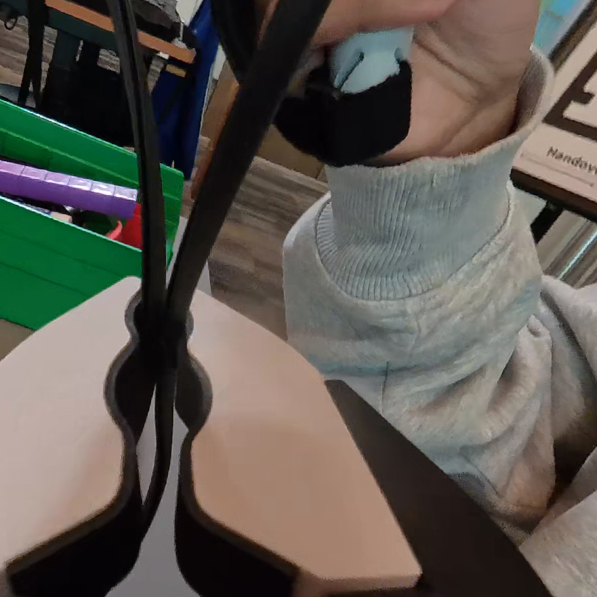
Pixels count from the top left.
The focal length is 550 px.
Camera distance of point (252, 567)?
a) 4.4cm b) 6.6cm
Answer: b
From where this photo was taken, how far away is point (253, 356)?
a) 1.0cm b) 10.0cm c) 2.2cm d) 4.7cm
Answer: b
Compared with point (414, 375), is point (174, 352) closer to the camera?
a) No b) Yes
Answer: b
Estimate the distance from the camera to point (40, 287).
a) 76.5cm b) 36.3cm
Answer: b
Camera-to-point (77, 239) range?
a) 34.4cm b) 11.8cm c) 20.2cm
Answer: a
Distance of point (77, 239) relative to point (414, 375)?
a) 15.3cm b) 22.3cm
Answer: b
